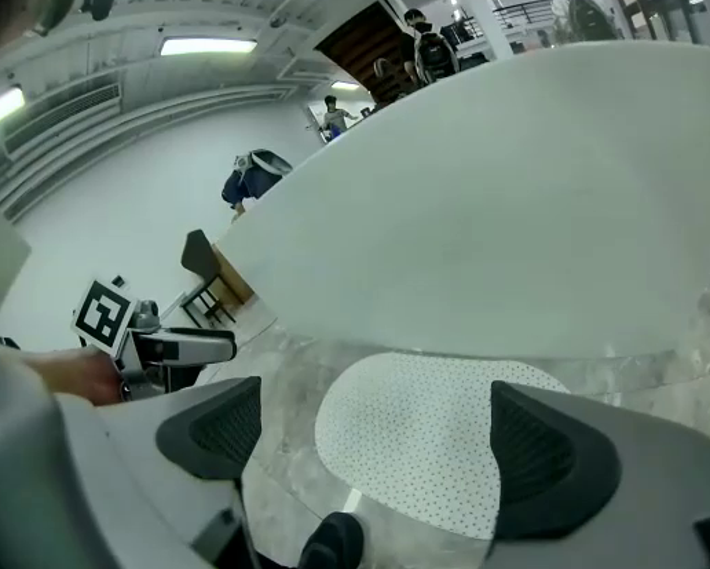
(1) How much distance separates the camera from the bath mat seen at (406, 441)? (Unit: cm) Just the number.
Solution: 40.6
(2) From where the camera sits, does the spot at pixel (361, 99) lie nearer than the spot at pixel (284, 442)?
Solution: No
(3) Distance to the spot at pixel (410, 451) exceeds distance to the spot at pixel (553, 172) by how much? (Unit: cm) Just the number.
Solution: 21.6
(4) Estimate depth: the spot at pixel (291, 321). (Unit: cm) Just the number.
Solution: 93.5
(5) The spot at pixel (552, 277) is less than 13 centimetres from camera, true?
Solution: No
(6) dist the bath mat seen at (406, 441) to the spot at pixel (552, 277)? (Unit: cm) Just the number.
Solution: 45.4
